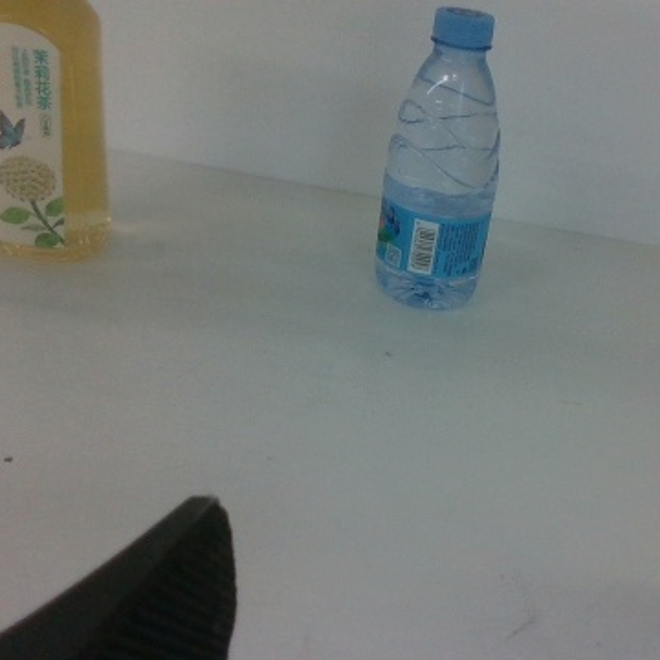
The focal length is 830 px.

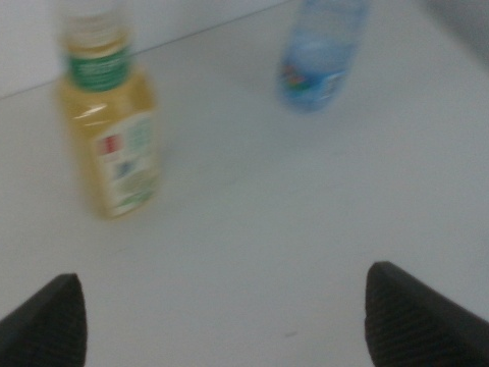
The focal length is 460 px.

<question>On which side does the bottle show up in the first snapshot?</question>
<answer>Right</answer>
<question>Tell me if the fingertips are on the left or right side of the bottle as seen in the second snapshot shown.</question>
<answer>Right</answer>
